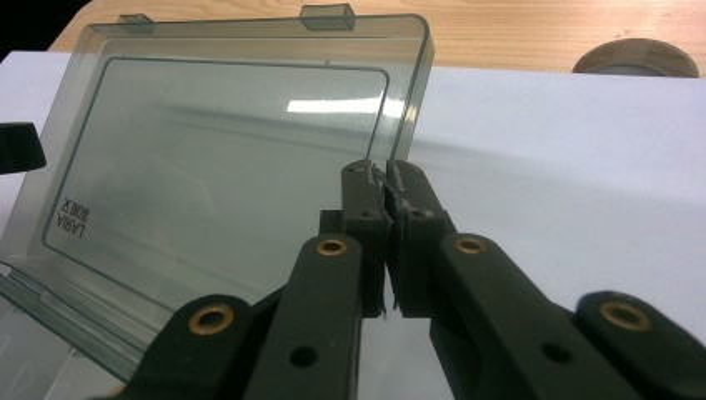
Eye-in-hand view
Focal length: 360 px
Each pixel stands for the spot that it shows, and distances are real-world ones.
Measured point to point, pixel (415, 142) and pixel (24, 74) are 40.4 cm apart.
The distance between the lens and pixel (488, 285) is 6.4 cm.
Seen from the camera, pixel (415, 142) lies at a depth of 17.2 cm.
